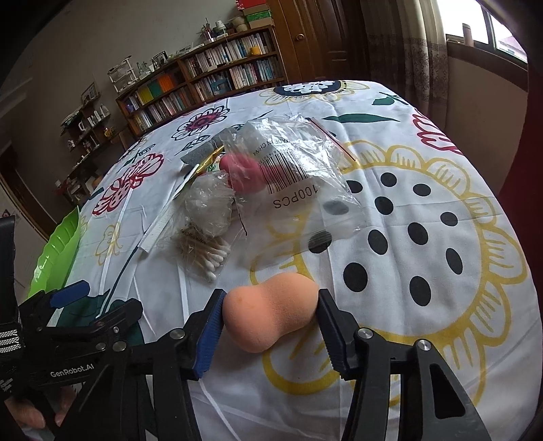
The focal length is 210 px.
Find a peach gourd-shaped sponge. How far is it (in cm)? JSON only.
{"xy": [259, 314], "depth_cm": 10.0}
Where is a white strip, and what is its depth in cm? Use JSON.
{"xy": [213, 403], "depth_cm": 10.0}
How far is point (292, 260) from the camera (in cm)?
14.8
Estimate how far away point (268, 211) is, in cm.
14.7
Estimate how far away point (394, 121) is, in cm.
22.8
